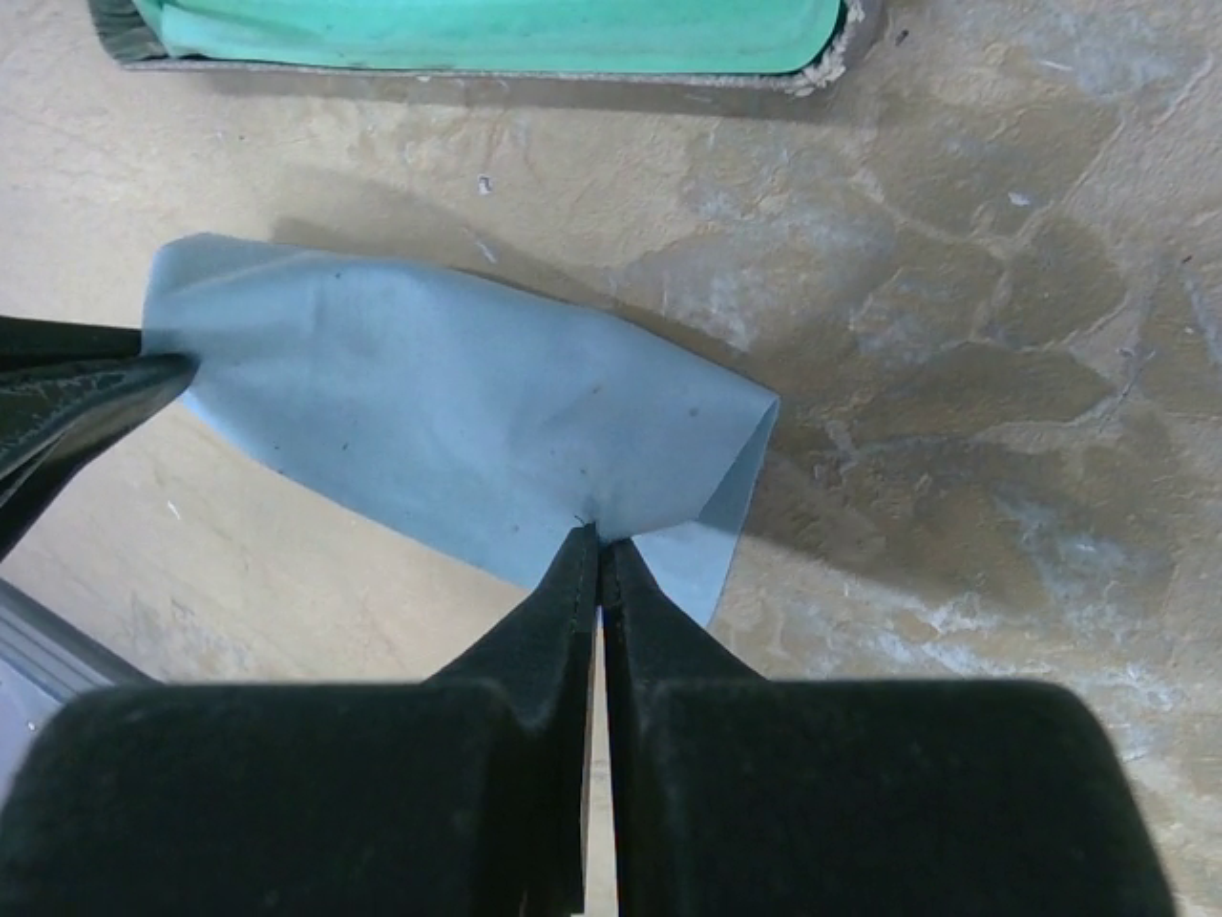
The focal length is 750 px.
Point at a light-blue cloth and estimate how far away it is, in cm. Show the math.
Pixel: (482, 415)
Edges: (146, 321), (747, 505)
Size in pixels = sqrt((747 - 146)^2 + (505 - 321)^2) = 629 px
Real size ≈ 13.0 cm
Depth = focal length * real size / size in pixels = 750 * 13.0 / 629 = 15.5 cm
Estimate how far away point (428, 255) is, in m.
0.163
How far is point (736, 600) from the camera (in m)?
0.163
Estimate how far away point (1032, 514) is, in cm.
12.2
